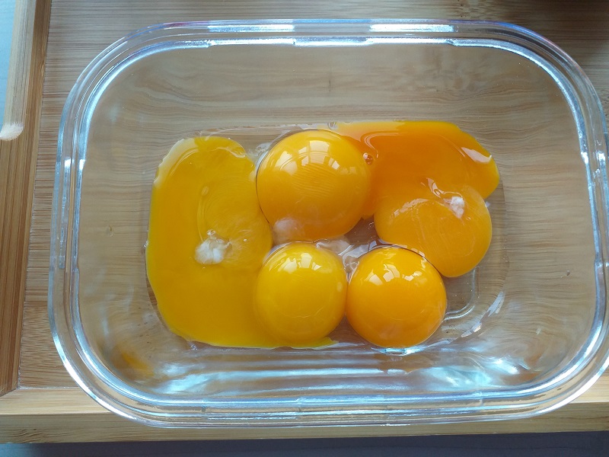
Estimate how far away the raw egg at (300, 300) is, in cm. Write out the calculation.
Edges: (300, 242), (300, 346)
Actual span ≈ 4.1 cm
Apparent span = 346 − 242 = 104 px
Focal length ≈ 460 px
Depth = focal length × actual span / apparent span = 460 × 4.1 / 104 = 18.1 cm
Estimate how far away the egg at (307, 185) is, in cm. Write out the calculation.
Edges: (256, 185), (372, 185)
Actual span ≈ 4.8 cm
Apparent span = 372 − 256 = 116 px
Depth = focal length × actual span / apparent span = 460 × 4.8 / 116 = 19.0 cm
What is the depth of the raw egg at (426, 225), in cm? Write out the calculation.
Edges: (375, 230), (492, 230)
Actual span ≈ 4.8 cm
Apparent span = 492 − 375 = 117 px
Depth = focal length × actual span / apparent span = 460 × 4.8 / 117 = 18.9 cm
